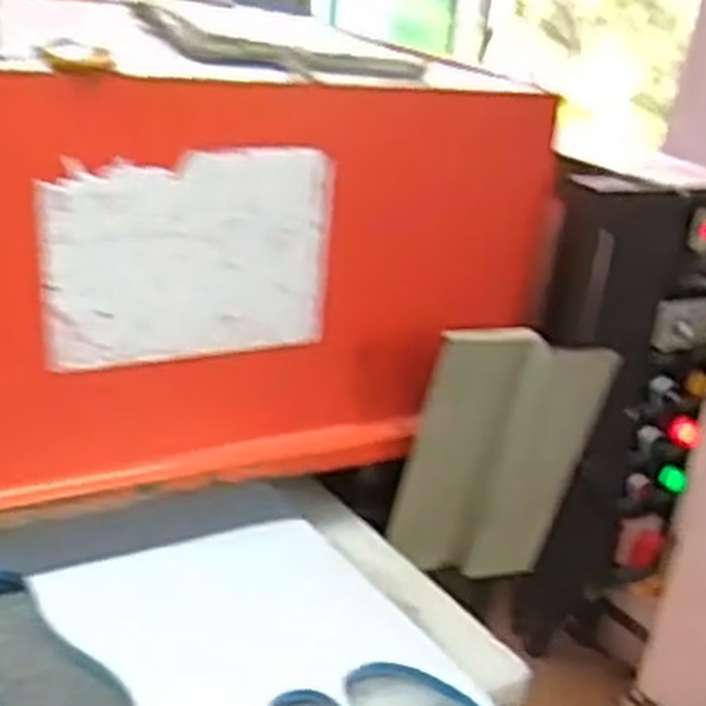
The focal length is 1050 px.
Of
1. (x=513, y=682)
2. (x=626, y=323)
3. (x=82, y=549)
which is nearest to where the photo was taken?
(x=513, y=682)

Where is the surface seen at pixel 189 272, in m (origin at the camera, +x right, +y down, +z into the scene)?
(-0.133, -0.061, 0.896)

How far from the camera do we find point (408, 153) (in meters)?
0.954

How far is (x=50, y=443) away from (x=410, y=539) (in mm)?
381

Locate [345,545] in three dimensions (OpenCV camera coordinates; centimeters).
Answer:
(-0.8, 18.4, 99.4)

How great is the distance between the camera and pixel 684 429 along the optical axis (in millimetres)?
1215

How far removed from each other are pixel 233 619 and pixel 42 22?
50.4cm

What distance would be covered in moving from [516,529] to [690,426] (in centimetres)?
26.2

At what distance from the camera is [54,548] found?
0.942 meters

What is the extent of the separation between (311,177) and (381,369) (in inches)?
7.70

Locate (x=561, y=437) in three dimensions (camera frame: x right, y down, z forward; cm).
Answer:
(21.1, 8.7, 106.3)

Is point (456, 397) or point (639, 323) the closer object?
point (456, 397)

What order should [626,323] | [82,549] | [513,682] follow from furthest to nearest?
[626,323]
[82,549]
[513,682]

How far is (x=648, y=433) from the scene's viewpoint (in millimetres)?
1184

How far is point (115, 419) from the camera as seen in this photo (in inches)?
35.44

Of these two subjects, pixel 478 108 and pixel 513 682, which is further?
pixel 478 108

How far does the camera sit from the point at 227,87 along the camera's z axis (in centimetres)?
85.5

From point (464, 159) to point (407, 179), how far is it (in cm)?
5.9

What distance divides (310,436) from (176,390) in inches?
5.49

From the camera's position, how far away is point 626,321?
1.104m

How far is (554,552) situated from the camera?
115.9 centimetres

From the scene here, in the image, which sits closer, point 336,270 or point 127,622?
point 127,622

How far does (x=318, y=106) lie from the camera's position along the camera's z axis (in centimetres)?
90.0
